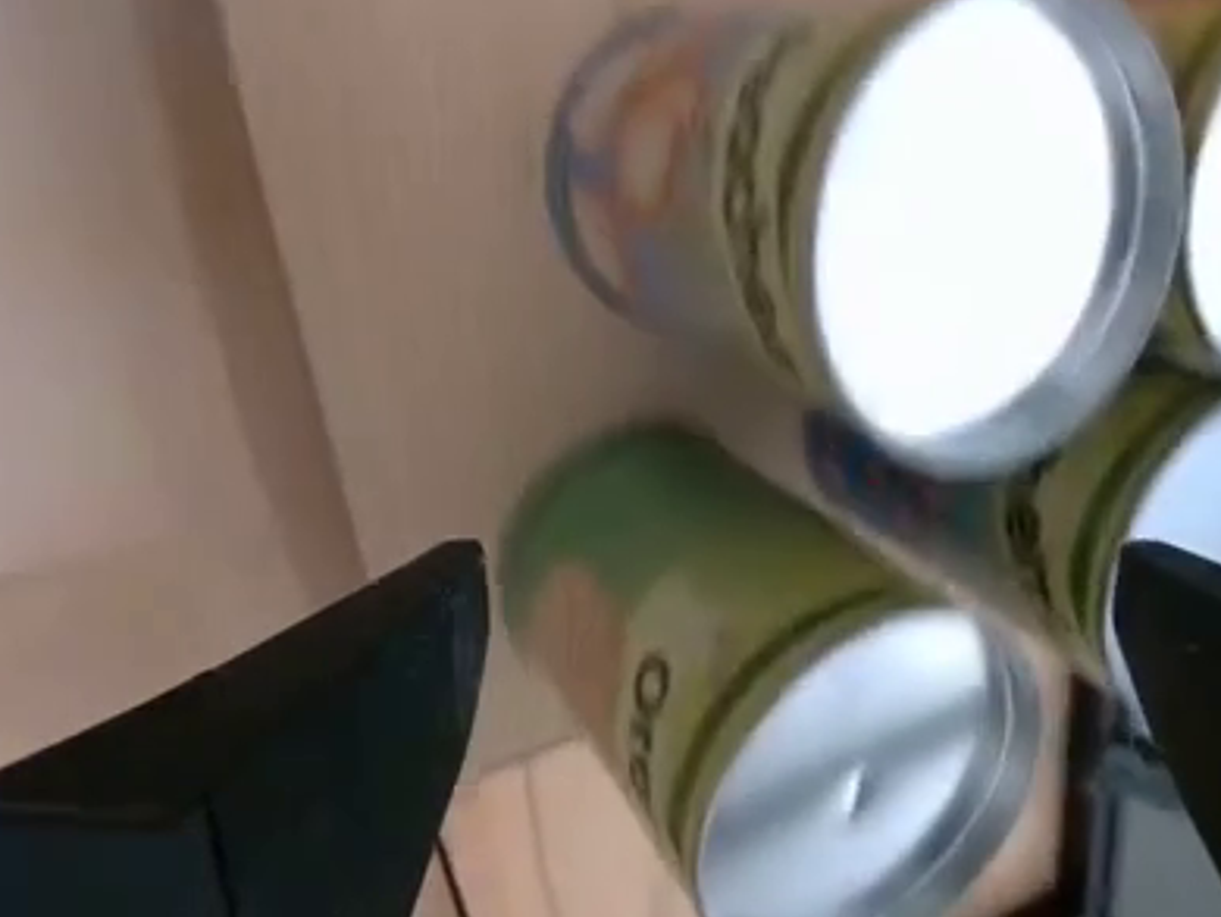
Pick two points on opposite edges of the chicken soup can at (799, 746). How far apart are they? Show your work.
True span ≈ 11.9 cm
Edge pixels: (504, 558), (982, 862)
Span in pixels = √((982 - 504)² + (862 - 558)²) = 566 px
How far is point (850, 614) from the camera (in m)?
0.17
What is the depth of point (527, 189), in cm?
21.4
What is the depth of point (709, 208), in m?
0.16
